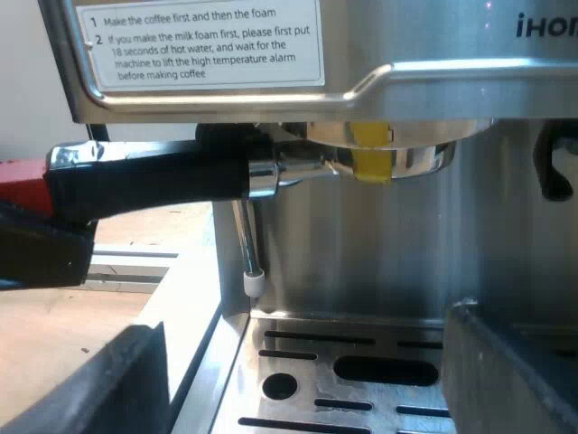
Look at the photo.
<question>Give me the range from the camera to the dark handle located at (153,181). Answer in cm.</question>
<answer>21.5 centimetres</answer>
<question>For the log: distance between the holder located at (389,161) and the slotted drip tray located at (244,361) in cm?</question>
<answer>16.3 centimetres</answer>
<question>Camera distance of the slotted drip tray located at (244,361) in cm?</question>
<answer>31.8 centimetres</answer>
<question>does the surface at (159,347) sit further than 7 centimetres away from the lens
Write 1 for yes and 0 for no.</question>
<answer>1</answer>
<question>Is the holder located at (389,161) nearer to the camera than the surface at (116,93), or the other way round?</question>
<answer>The surface at (116,93)</answer>
<question>Along the viewing direction, how far away is the espresso machine located at (433,82) in cm?</question>
<answer>15.3 centimetres</answer>
